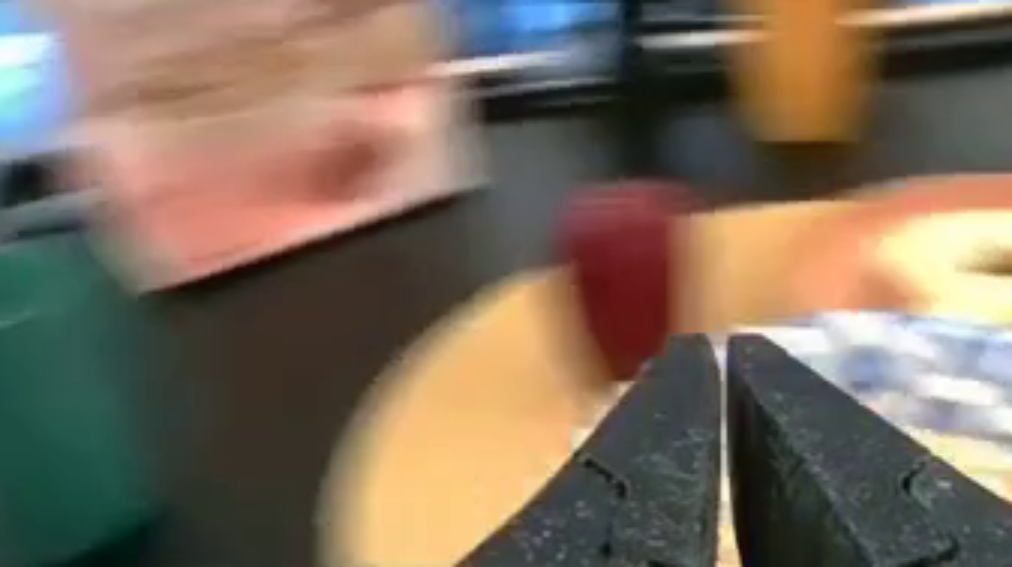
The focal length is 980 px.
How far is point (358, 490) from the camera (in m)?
0.369
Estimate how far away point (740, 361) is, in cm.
9.7
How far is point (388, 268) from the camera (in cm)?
54.7
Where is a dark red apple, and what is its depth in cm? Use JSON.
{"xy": [623, 214], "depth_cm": 38.1}
